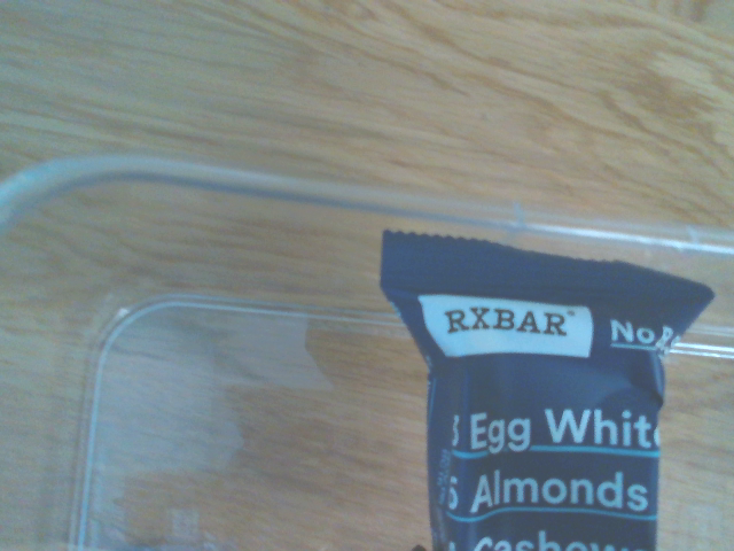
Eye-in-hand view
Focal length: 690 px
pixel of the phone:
not in view
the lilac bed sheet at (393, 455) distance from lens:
lilac bed sheet not visible
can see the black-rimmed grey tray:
NO
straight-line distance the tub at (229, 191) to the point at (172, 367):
57 millimeters
